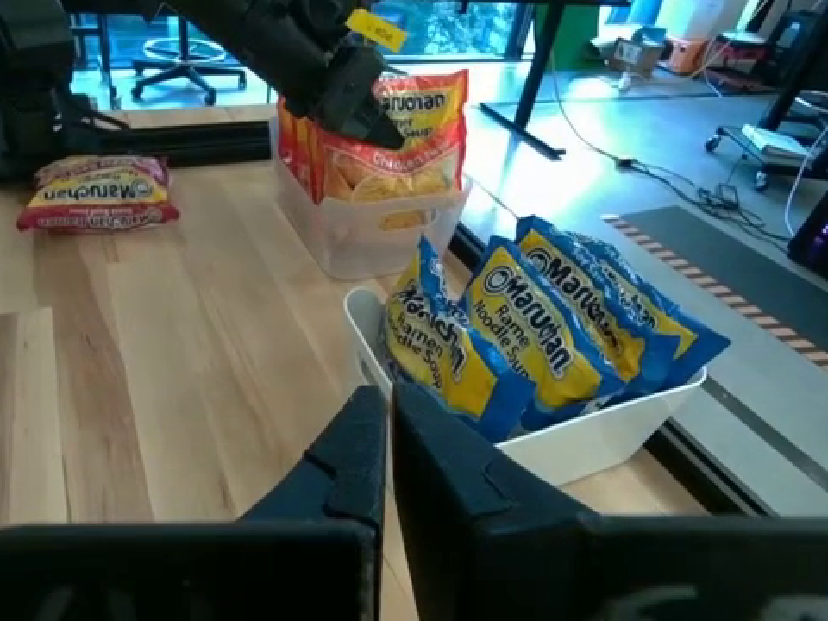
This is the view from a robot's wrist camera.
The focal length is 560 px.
[request] If this image loads line by line from the top down, which of the blue Maruchan packet near (440,356) or the red-and-yellow Maruchan noodle packet near (104,192) appears on screen first? Return JSON.
[reply] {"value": "the red-and-yellow Maruchan noodle packet"}
[request] If the red-and-yellow Maruchan noodle packet near (104,192) rolls and bumps the blue Maruchan packet near (440,356), does the blue Maruchan packet near (440,356) get pushed right or left as the camera sees it? Return JSON.
[reply] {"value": "right"}
[request] Which appears later when sweeping across the photo from left to right, the red-and-yellow Maruchan noodle packet near (104,192) or the blue Maruchan packet near (440,356)? Return JSON.
[reply] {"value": "the blue Maruchan packet"}
